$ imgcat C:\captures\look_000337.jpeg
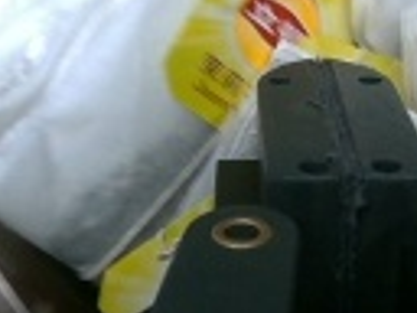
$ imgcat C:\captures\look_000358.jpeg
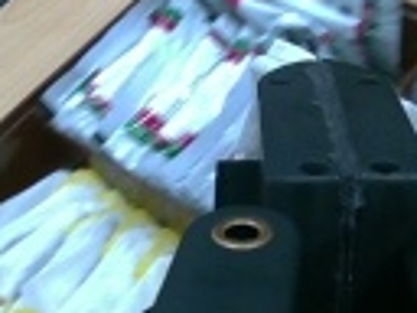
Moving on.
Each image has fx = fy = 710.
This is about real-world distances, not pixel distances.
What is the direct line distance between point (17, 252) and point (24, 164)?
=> about 39 millimetres
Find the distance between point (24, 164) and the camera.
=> about 313 millimetres
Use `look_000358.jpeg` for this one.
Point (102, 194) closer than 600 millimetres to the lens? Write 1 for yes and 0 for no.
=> 1
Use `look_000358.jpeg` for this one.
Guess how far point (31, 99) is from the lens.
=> about 307 millimetres
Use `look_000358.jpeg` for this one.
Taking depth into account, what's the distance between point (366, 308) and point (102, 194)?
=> about 231 millimetres
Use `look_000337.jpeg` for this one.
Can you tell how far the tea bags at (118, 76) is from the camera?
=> about 109 millimetres
